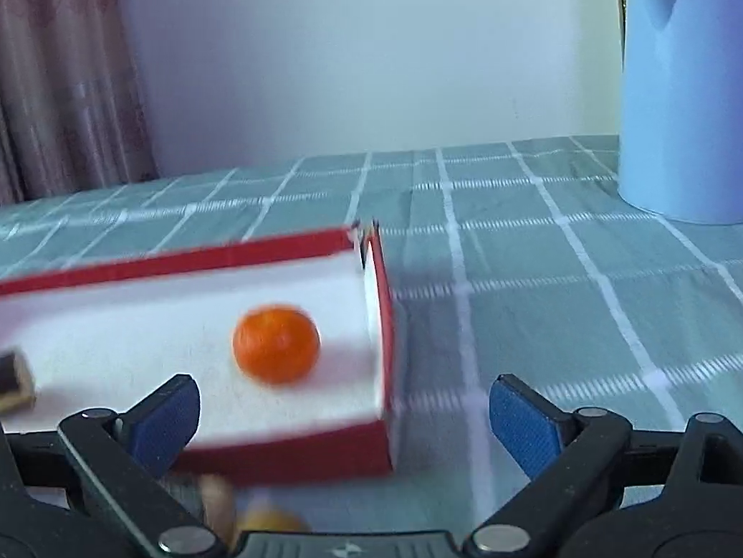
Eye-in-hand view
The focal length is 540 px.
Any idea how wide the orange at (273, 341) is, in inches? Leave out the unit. 1.8
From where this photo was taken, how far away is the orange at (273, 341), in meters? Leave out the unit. 0.258
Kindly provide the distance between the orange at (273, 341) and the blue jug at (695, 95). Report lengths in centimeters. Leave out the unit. 36.7
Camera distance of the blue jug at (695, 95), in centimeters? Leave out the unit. 34.7
